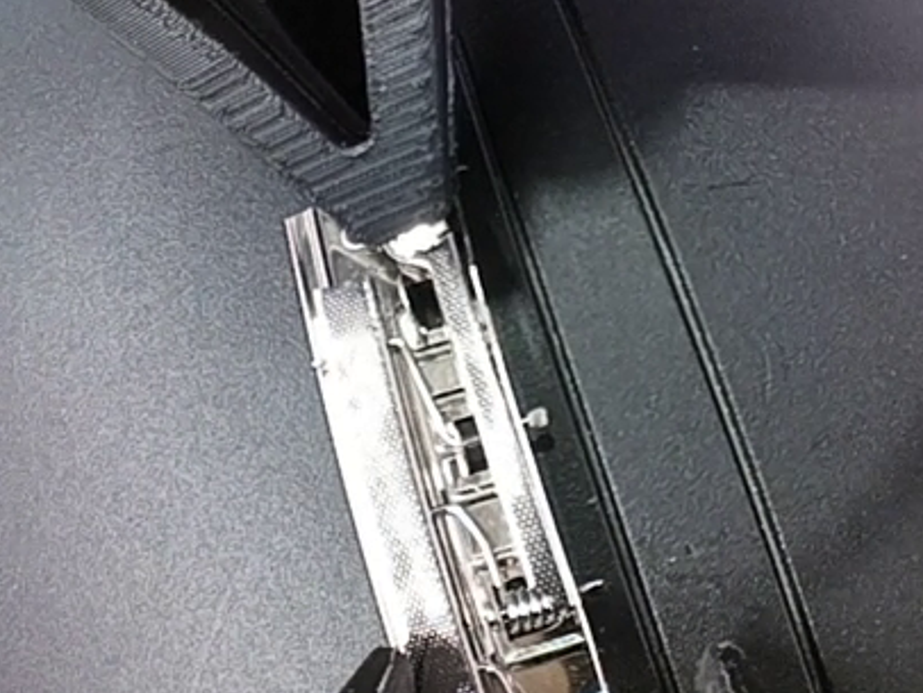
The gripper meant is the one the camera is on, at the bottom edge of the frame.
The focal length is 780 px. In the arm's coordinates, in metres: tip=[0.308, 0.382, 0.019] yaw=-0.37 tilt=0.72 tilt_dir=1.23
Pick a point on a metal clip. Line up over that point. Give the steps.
Metal clip: at (471, 580)
Going straight down, the gripper lands at: (557, 675)
Offset right in the picture ≈ -0.012 m
Offset up in the picture ≈ 0.014 m
Picture right, in the arm's axes = (cos(yaw), sin(yaw)) = (cos(-0.37), sin(-0.37)) = (0.932, -0.362)
Picture up, in the arm's axes = (-sin(yaw), cos(yaw)) = (0.362, 0.932)
Move = offset right × picture right + offset up × picture up = -0.012 × (0.932, -0.362) + 0.014 × (0.362, 0.932) = (-0.006, 0.017) m
Goal = tip + move = (0.308, 0.382) + (-0.006, 0.017) = (0.302, 0.399) m
Distance to move = √((-0.006)² + 0.017²) = 0.018 m
Lined up to begin with (within 0.02 m)? 0.018 < 0.02, so yes
